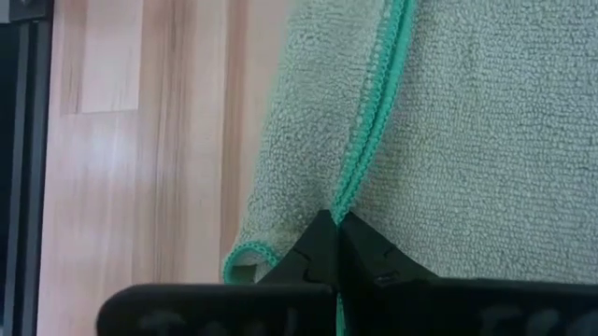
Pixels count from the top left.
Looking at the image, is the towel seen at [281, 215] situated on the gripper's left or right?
left
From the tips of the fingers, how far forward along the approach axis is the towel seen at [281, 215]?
0.005 m
